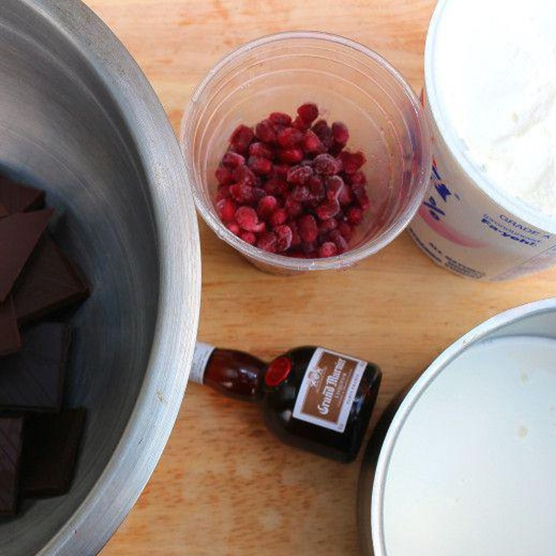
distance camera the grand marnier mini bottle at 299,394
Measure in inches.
Depth: 18 inches.
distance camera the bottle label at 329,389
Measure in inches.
Depth: 18 inches.
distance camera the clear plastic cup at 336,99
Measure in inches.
Depth: 21 inches.
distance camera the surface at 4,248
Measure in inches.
Depth: 18 inches.
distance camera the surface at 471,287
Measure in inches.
Depth: 20 inches.
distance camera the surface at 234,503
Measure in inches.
Depth: 19 inches.
